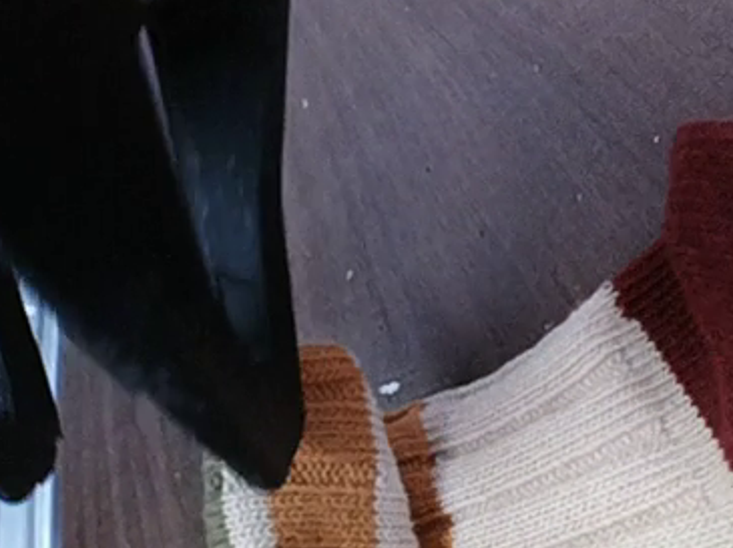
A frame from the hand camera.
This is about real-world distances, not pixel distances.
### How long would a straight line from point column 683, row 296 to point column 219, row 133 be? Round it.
0.07 metres

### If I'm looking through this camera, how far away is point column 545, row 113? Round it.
0.13 metres

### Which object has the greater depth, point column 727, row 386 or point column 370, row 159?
point column 370, row 159

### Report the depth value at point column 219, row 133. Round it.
0.08 metres

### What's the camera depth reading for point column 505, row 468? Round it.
0.10 metres

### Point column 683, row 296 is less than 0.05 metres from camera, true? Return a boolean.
false

